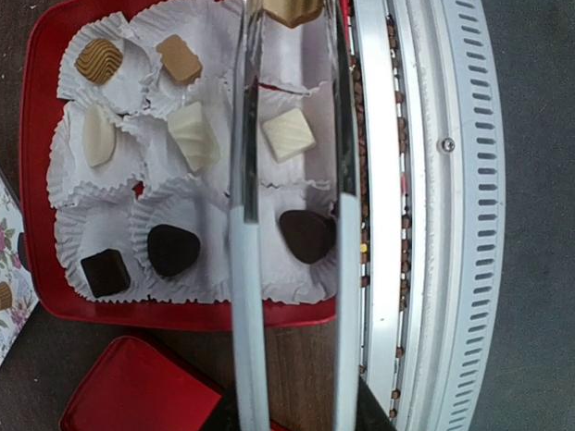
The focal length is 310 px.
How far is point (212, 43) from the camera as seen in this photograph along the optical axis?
0.171 metres

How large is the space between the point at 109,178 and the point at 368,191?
0.160 meters

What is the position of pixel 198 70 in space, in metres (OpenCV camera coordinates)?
(-0.052, -0.085, 0.166)

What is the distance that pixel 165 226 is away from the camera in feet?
0.574

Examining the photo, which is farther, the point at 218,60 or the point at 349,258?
the point at 218,60

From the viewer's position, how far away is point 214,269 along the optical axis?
17.8cm

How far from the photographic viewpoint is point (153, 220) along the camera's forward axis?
174 millimetres

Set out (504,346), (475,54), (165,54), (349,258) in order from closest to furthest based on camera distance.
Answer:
(349,258), (165,54), (475,54), (504,346)

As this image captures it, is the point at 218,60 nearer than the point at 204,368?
Yes

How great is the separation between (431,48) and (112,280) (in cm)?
26.4

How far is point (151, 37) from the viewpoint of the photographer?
15.8 cm

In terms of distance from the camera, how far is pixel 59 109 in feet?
0.533

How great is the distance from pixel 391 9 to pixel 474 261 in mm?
192

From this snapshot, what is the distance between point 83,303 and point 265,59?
18.6 cm

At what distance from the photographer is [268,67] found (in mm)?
172

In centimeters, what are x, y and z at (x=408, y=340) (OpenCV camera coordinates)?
(8.9, 9.2, 20.5)

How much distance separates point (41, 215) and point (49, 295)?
4.8 cm

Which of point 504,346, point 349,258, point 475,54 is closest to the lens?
point 349,258

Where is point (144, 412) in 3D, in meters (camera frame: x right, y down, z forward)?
(-0.122, 0.165, 0.208)

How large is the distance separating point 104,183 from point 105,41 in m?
0.093

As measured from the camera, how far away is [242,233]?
2.55 inches

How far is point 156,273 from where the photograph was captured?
0.173 m

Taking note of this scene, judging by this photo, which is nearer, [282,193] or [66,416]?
[282,193]
